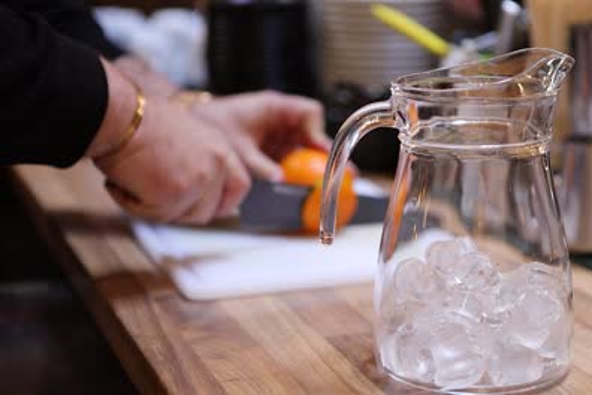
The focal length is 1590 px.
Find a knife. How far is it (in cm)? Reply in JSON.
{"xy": [290, 204], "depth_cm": 164.2}
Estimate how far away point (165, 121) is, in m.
1.50
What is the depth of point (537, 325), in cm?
123.8
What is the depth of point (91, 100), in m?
1.43
